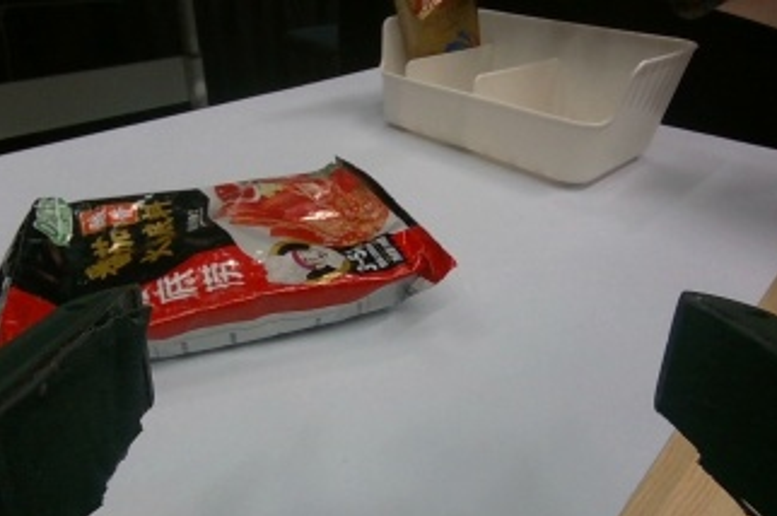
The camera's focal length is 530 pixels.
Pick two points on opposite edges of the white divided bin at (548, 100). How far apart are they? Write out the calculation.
Real span ≈ 23.4 cm
Edges: (384, 75), (663, 116)
Apparent span = √((663 - 384)² + (116 - 75)²) = 282 px
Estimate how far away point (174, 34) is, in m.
1.971
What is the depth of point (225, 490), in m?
0.188
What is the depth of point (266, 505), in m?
0.184
